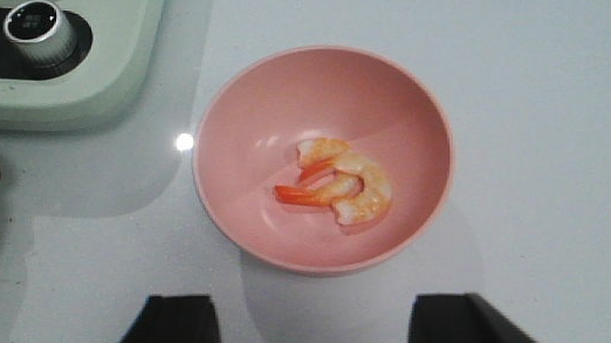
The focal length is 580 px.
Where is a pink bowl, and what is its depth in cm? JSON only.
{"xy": [334, 91], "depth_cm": 34.1}
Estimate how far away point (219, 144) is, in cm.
31.1
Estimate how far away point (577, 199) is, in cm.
34.3
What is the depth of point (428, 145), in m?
0.315
